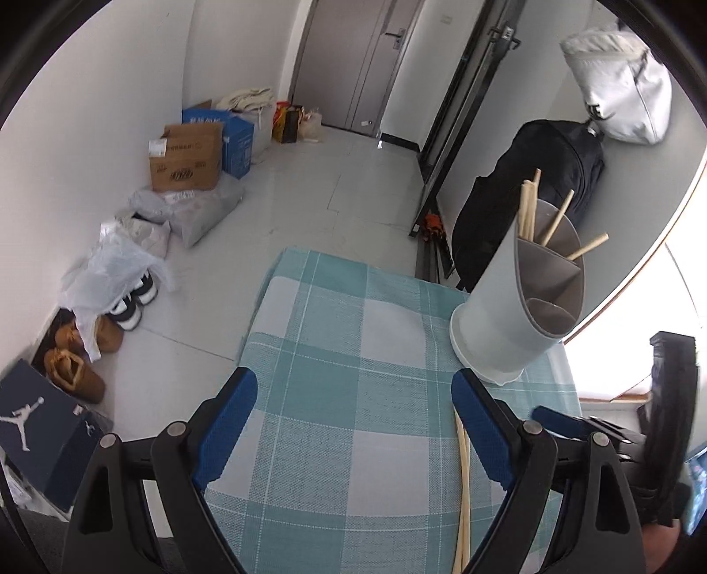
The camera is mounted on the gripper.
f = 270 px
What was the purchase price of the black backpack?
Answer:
The price of the backpack cannot be determined from the photo.
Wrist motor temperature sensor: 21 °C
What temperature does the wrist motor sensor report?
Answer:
The wrist motor sensor reports 21 °C.
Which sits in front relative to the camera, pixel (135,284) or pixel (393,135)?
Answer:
Pixel (135,284)
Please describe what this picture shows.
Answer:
The picture shows a gripper above a surface covered with a checked cloth, on which there are thin wooden sticks and a holder, with bags, shoes and boxes around the room and a door in the background.
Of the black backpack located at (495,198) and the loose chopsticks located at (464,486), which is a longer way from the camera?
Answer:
The black backpack
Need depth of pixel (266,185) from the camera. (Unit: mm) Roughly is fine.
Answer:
1164 millimetres
